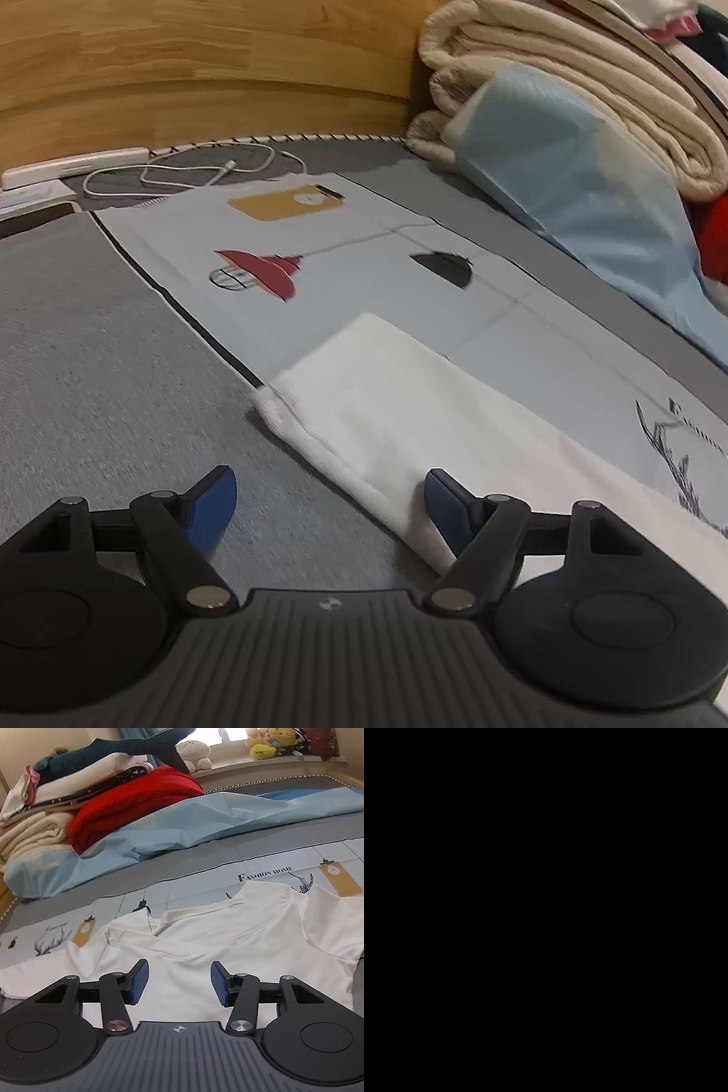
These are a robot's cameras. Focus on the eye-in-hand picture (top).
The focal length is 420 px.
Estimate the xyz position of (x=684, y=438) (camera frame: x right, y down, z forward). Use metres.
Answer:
(0.273, 0.060, 0.269)

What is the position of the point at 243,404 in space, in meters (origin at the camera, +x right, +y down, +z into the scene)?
(-0.060, 0.020, 0.202)

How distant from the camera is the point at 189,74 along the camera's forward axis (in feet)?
1.404

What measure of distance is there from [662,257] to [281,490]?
1.953 ft

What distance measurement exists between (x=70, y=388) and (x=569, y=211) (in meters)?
0.614

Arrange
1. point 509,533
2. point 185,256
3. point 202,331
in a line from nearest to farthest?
1. point 509,533
2. point 202,331
3. point 185,256

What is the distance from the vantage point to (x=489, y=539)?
3.16 inches

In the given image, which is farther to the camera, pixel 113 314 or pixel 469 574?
pixel 113 314

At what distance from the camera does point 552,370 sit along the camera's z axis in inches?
11.36

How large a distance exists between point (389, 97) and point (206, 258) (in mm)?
640

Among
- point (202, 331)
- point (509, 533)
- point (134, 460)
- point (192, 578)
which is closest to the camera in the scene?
point (192, 578)

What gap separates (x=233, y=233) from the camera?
0.340m

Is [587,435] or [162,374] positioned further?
[587,435]

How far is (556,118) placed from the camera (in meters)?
0.470

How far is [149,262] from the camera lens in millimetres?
280

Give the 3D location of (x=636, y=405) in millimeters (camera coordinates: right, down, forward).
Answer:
(223, 31, 286)

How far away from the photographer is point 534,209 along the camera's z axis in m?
0.553

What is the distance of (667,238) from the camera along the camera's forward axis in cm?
46.4

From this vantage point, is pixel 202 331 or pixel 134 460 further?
pixel 202 331

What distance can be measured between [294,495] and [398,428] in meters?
0.066

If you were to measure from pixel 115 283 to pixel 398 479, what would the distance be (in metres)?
0.230

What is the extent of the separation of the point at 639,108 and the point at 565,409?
0.604 meters

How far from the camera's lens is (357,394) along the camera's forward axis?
0.733 ft
